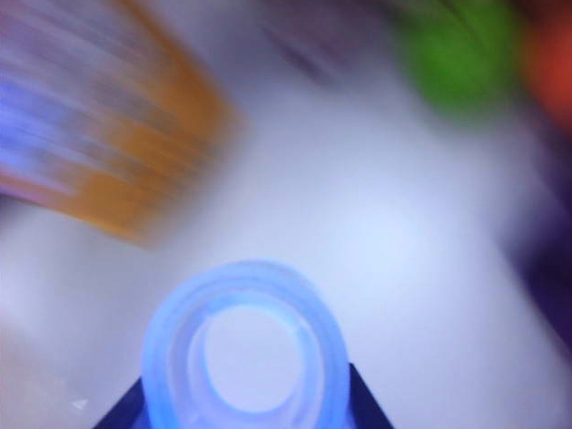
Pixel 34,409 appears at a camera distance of 14.3 inches.
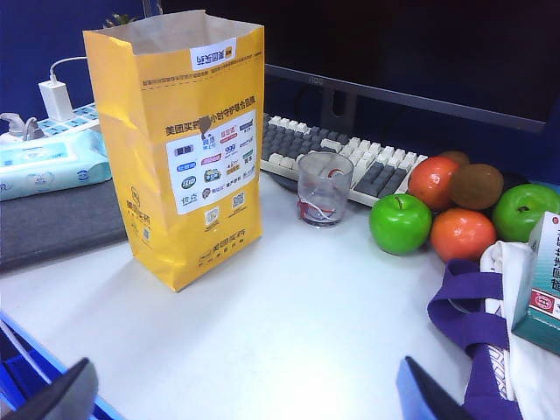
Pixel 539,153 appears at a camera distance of 24.6 inches.
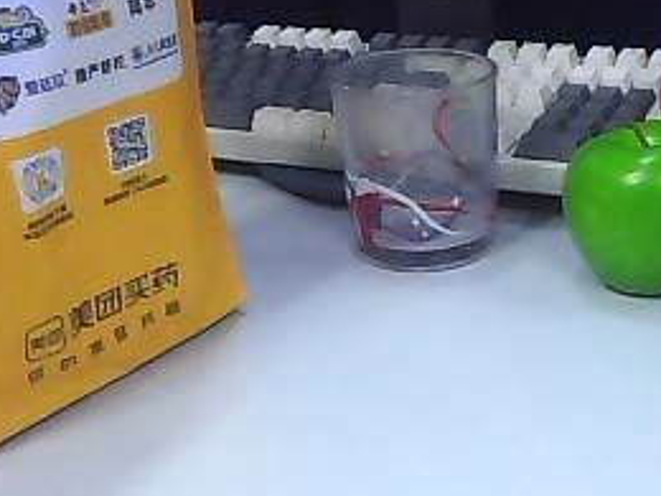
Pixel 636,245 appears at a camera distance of 19.7 inches.
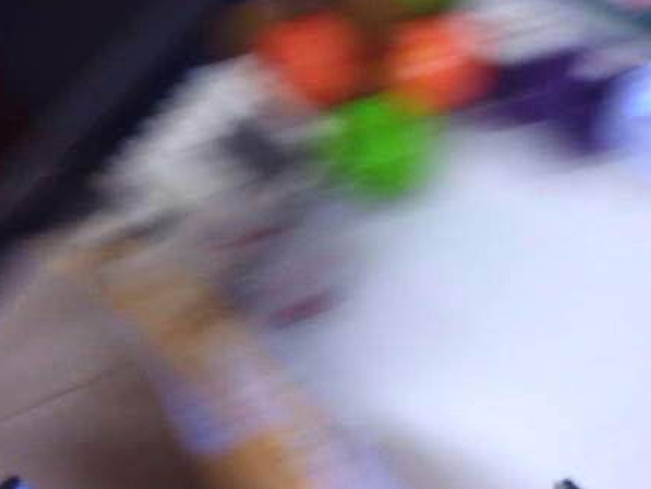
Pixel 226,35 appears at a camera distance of 23.3 inches.
